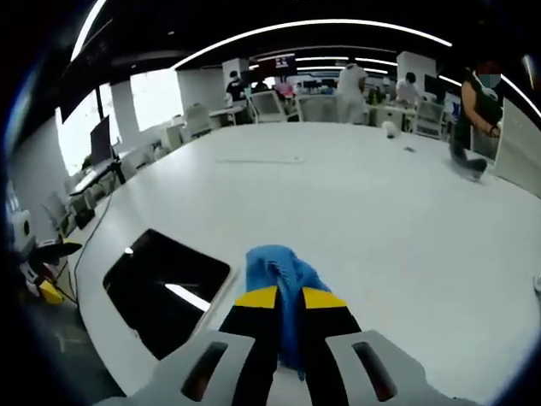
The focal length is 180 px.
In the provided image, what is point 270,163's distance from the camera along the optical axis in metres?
0.490

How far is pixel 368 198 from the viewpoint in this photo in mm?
301

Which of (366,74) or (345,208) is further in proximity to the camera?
(366,74)

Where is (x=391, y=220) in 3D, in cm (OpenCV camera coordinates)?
(19.5, 2.7, 24.4)

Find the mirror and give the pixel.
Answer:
(163, 288)

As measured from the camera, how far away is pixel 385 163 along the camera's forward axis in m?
0.422

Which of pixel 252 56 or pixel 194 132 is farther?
pixel 252 56

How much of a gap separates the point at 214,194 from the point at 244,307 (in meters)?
0.336

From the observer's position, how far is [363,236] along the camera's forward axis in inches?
9.03

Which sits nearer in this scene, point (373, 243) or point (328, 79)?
point (373, 243)

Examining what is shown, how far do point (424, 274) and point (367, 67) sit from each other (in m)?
6.009

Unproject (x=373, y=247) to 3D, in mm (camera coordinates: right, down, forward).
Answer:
(138, 59, 209)

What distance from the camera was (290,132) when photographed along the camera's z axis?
81.1 centimetres

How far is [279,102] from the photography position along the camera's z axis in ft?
5.857

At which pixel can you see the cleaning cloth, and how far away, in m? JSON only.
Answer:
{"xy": [279, 267], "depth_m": 0.110}

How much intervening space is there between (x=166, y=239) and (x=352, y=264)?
0.957 ft

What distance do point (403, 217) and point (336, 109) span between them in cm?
167.7

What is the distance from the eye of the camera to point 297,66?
2.143 meters

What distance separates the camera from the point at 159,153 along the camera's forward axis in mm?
3595
